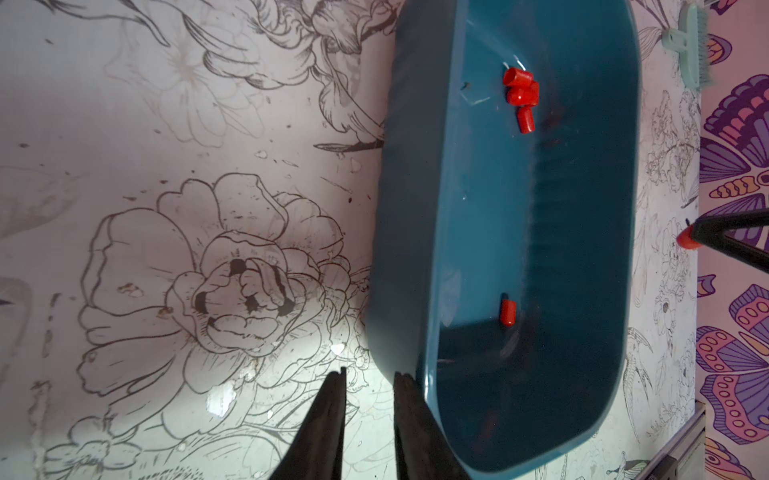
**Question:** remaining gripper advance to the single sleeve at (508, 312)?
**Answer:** 3.6 inches

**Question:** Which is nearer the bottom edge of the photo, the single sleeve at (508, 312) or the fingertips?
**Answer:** The fingertips

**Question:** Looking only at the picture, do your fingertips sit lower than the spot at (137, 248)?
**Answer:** Yes

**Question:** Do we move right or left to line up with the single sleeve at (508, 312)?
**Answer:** Right

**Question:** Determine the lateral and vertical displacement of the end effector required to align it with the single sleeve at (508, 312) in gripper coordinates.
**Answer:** 4.0 inches right, then 1.9 inches down

